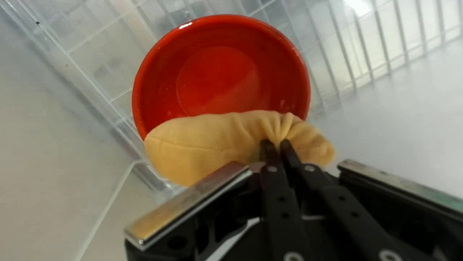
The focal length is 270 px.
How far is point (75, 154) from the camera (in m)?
0.243
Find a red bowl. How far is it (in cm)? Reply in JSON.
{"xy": [224, 66], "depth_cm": 26.9}
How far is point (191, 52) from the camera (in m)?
0.250
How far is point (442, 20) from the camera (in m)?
0.278
